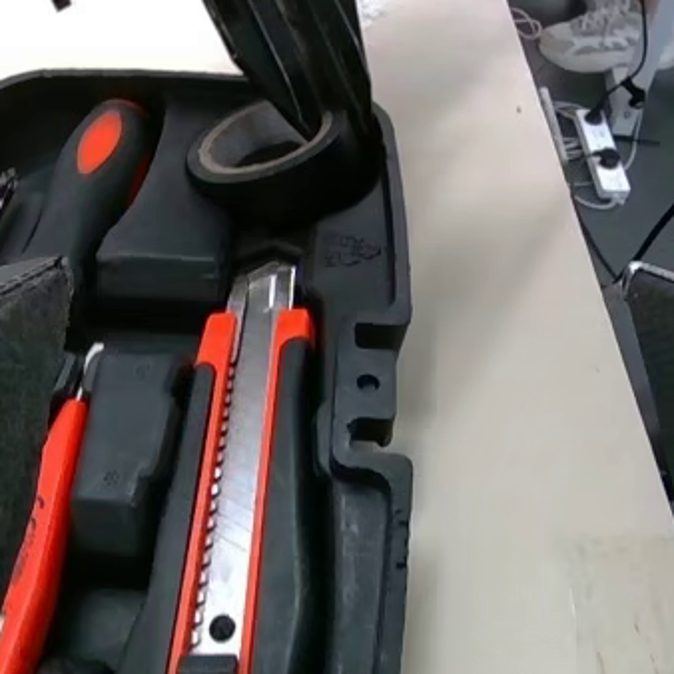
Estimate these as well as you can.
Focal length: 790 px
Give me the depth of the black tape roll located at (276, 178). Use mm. Close to 219 mm.
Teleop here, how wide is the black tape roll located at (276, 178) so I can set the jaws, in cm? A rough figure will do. It's about 4 cm across.
